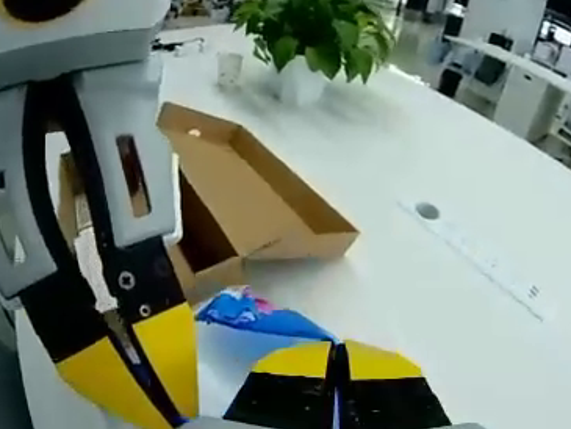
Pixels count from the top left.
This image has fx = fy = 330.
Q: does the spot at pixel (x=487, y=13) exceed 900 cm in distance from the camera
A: no
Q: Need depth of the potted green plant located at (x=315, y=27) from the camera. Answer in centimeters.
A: Its depth is about 60.6 cm.
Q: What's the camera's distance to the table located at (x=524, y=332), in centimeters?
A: Around 31.4 cm.
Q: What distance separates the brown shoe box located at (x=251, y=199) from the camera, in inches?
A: The camera is 16.1 in from the brown shoe box located at (x=251, y=199).
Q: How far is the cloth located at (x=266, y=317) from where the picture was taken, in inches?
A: Roughly 5.2 in from the viewpoint.
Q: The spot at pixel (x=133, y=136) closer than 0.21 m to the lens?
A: yes
